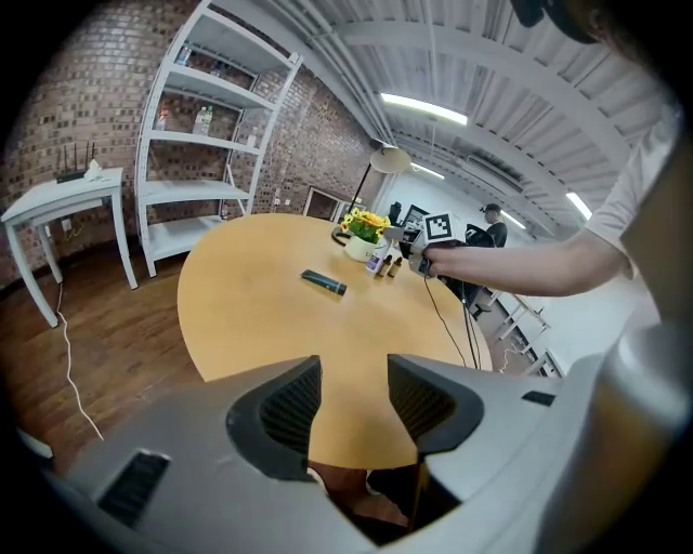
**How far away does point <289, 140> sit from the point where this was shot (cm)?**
approx. 188.1 cm

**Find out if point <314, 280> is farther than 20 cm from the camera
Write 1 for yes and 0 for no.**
1

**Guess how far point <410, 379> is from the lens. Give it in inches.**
approx. 3.3 in

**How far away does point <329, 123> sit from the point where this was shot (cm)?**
approx. 224.5 cm

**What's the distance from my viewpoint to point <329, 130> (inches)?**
approx. 92.1 in

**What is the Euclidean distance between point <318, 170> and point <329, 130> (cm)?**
approx. 76.3 cm

